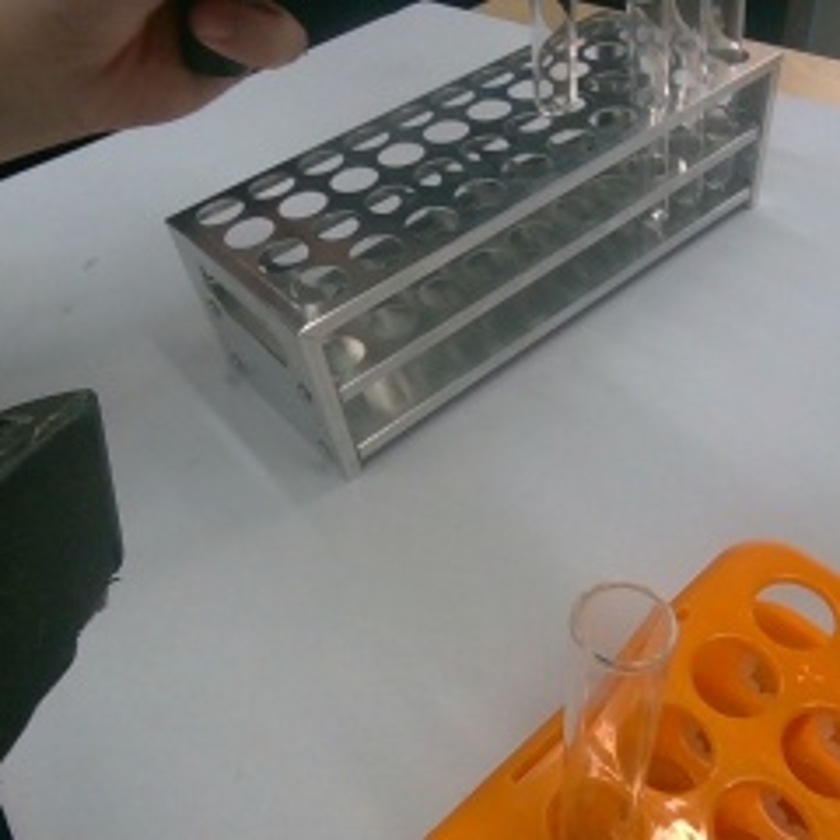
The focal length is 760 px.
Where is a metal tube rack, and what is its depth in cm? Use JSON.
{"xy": [393, 260], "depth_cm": 25.2}
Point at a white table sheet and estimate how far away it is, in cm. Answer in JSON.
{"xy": [309, 680], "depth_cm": 23.1}
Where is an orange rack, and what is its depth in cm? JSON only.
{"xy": [838, 733], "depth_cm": 15.7}
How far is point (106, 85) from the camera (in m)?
0.258
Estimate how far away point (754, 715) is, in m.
0.160
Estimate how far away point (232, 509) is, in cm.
28.3
